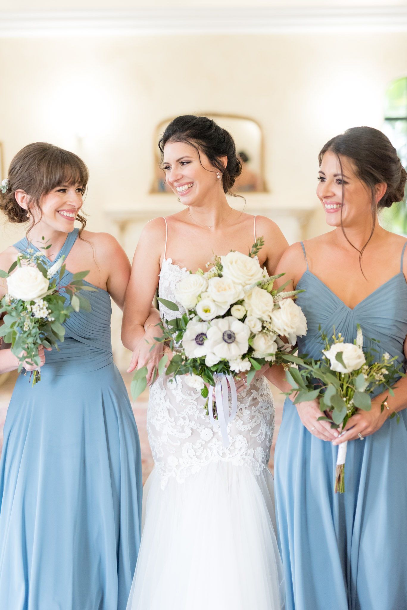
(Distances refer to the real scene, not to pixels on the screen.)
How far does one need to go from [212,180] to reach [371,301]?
0.87 metres

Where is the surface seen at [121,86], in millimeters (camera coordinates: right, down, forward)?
(-1245, -3320, 7863)

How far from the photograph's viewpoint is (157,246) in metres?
2.29

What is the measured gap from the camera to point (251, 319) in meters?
1.71

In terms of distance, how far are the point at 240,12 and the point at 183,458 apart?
7207 millimetres

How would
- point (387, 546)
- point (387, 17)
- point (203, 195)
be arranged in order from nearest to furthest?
point (387, 546) → point (203, 195) → point (387, 17)

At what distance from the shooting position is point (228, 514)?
6.81 feet

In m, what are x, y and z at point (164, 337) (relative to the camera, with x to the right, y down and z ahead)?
(-0.14, 0.12, 1.88)

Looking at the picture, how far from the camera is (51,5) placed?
7.31 metres

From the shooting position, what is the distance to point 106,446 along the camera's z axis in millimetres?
2168

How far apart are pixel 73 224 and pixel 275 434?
402 centimetres

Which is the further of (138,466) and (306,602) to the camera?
(138,466)

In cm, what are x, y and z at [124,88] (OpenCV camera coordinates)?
(-120, -329, 786)

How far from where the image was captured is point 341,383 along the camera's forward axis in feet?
5.64

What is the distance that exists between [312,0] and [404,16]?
1.43 metres

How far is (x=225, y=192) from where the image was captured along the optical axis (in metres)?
2.45

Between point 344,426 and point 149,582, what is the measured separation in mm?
1035

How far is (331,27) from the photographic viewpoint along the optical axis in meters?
7.71

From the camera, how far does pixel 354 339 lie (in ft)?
6.32

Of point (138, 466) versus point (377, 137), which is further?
point (138, 466)

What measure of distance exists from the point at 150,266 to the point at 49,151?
626mm

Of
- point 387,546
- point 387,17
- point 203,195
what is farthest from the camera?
point 387,17
